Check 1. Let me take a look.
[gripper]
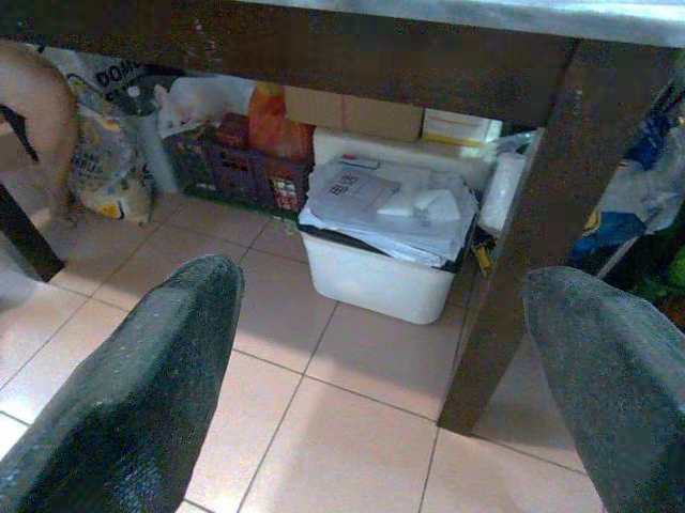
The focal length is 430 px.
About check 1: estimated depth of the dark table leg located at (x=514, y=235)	43 cm.
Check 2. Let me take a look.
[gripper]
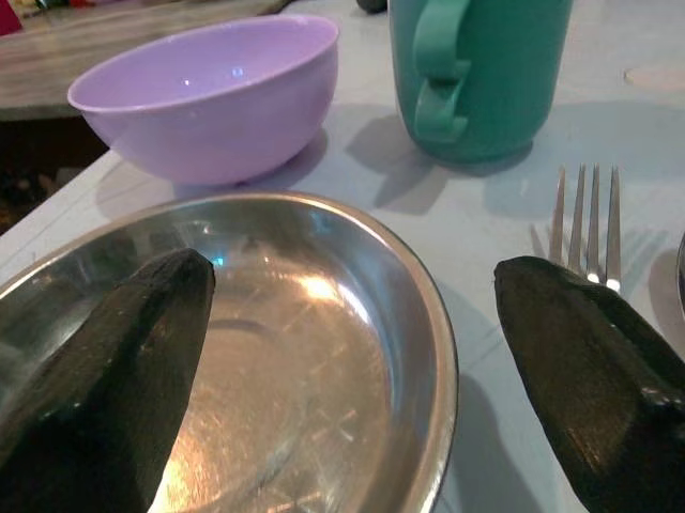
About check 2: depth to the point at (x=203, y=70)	28 cm.
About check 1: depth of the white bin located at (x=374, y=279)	87 cm.
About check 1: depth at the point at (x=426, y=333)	93 cm.
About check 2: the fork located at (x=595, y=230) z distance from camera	17 cm.
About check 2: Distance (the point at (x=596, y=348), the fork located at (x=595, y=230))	12 cm.
